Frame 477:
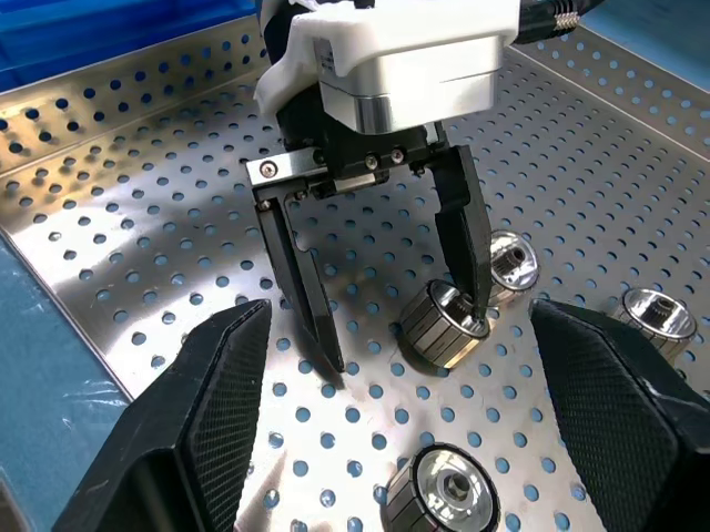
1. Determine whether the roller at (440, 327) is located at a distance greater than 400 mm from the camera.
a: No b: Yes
a
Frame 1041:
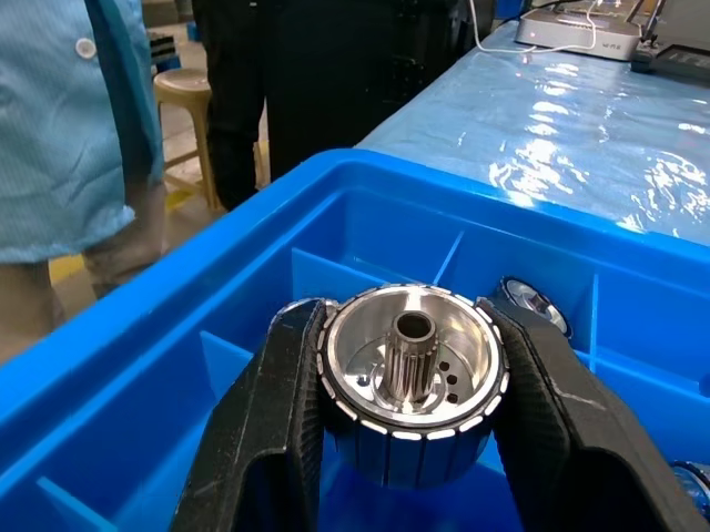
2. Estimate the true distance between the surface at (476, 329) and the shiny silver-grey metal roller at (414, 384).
16 mm
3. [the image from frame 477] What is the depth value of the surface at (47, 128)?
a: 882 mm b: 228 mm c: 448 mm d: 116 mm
b
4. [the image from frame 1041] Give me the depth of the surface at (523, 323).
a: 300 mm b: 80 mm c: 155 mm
b
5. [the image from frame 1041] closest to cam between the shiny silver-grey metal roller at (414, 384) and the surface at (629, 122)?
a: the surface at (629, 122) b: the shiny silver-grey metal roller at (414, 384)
b
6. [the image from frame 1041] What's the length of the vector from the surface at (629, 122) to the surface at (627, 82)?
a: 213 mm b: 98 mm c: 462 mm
a
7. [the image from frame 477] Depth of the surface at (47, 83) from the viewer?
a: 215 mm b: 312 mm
a
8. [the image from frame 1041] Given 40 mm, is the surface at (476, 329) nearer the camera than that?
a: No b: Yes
a
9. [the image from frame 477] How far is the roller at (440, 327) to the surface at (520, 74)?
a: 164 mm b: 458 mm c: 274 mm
c
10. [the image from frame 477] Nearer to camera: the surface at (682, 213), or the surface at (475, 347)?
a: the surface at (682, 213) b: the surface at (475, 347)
b
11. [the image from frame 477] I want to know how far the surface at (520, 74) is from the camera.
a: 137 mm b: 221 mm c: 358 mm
c
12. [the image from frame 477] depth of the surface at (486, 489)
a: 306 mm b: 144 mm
b
